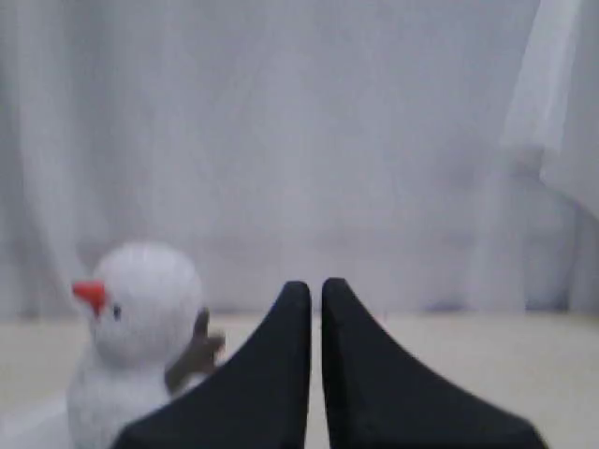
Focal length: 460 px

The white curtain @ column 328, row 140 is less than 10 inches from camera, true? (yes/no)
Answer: No.
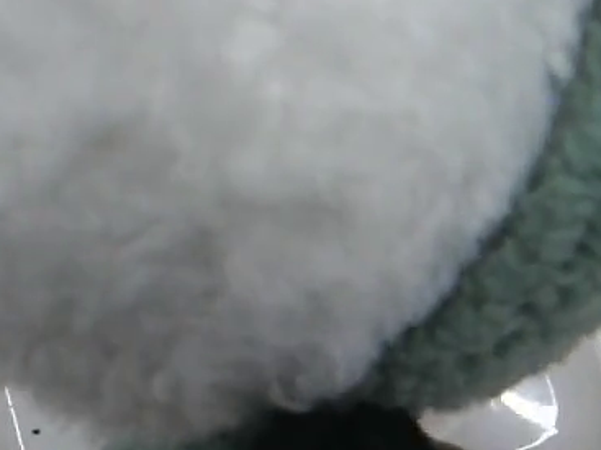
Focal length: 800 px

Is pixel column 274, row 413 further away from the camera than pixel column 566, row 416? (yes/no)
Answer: No.
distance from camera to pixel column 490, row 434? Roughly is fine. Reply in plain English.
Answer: Pixel column 490, row 434 lies at roughly 10 inches from the camera.
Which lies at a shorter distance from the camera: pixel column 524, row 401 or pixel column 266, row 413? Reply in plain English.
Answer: Between pixel column 524, row 401 and pixel column 266, row 413, the one more in the foreground is pixel column 266, row 413.
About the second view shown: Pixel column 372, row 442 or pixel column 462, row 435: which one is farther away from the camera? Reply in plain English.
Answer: Looking at pixel column 372, row 442 and pixel column 462, row 435, the one further back is pixel column 462, row 435.
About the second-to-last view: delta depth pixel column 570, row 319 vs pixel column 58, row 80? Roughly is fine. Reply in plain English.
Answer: The front-to-back separation from pixel column 58, row 80 back to pixel column 570, row 319 is 4 inches.
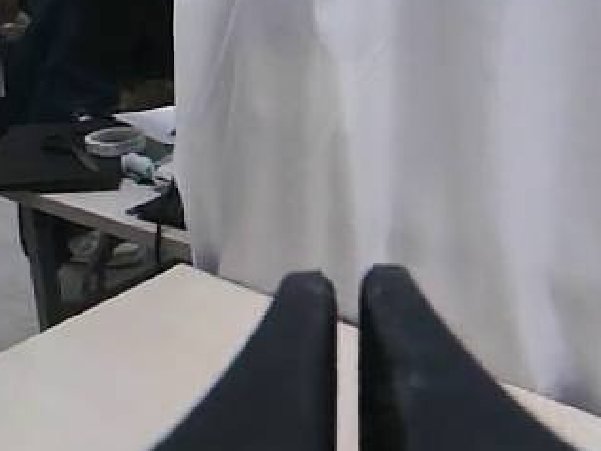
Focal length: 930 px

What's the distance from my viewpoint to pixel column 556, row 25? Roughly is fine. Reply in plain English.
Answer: From the viewpoint of this photo, pixel column 556, row 25 is 29 inches away.
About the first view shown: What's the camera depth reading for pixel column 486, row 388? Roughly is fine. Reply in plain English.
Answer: In camera coordinates, pixel column 486, row 388 has a depth of 22 inches.
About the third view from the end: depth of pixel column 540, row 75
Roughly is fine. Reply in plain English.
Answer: The distance from the camera to pixel column 540, row 75 comes out to 25 inches.
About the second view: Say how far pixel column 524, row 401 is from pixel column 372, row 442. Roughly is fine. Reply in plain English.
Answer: Pixel column 372, row 442 lies at a distance from pixel column 524, row 401 of about 7 inches.
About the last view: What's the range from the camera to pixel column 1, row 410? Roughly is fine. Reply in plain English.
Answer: The photo places pixel column 1, row 410 at a depth of 34 inches.
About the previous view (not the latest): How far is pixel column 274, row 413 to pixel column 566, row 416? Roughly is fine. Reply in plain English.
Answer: The real-world distance between pixel column 274, row 413 and pixel column 566, row 416 is approximately 7 inches.
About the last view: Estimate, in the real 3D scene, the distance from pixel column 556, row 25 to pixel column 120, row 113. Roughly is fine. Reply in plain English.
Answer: The distance from pixel column 556, row 25 to pixel column 120, row 113 is 34 inches.
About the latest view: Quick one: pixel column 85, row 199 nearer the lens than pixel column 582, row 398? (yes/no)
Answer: No.
